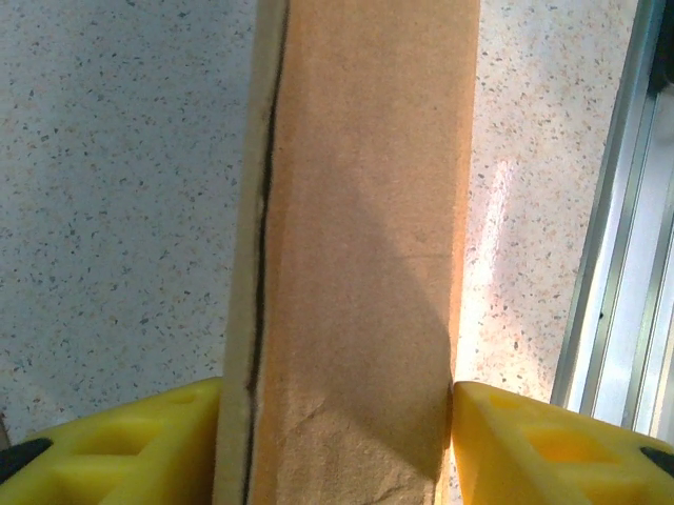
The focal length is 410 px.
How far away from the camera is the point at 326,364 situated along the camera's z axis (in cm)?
7.7

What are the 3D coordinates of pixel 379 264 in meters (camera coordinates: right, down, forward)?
(0.008, 0.002, 0.080)

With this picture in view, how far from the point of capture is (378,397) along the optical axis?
0.265ft

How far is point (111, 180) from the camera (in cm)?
24.2

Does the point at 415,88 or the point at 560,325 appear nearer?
the point at 415,88

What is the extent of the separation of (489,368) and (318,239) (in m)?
0.22

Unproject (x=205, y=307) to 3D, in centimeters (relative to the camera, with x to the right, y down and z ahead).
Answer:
(-7.8, 3.3, 24.3)

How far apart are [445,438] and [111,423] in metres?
0.07

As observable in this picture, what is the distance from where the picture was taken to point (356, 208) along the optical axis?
0.256 feet

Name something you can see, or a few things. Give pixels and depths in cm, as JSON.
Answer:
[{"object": "thick cardboard wall", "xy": [357, 263], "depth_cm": 7.8}]

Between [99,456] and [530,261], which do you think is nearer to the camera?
[99,456]

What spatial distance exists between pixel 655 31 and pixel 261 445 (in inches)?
14.30

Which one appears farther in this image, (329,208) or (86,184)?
(86,184)

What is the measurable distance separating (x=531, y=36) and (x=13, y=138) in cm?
33.2

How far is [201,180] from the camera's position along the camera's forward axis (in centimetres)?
24.7

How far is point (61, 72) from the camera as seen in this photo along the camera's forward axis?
0.24 m

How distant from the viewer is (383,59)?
79 mm

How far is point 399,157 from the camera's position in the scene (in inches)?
3.18
